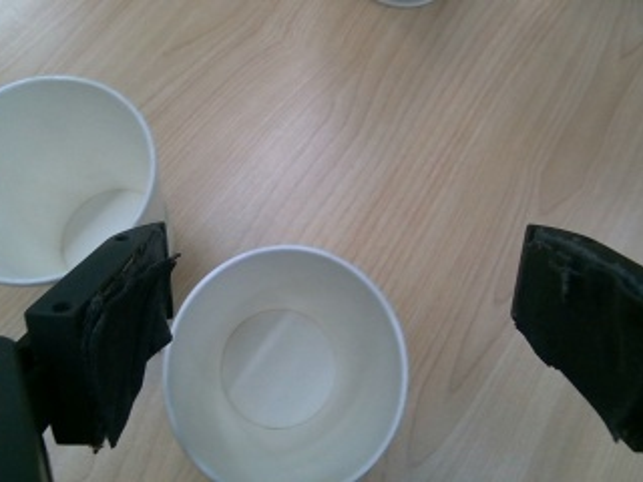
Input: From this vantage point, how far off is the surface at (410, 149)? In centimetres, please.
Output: 24.4
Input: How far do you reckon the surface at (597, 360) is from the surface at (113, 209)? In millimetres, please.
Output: 208
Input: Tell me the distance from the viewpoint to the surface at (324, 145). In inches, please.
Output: 9.4
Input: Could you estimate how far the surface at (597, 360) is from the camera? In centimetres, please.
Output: 7.8
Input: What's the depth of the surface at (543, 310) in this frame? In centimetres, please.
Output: 9.0
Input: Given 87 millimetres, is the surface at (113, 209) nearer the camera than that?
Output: no
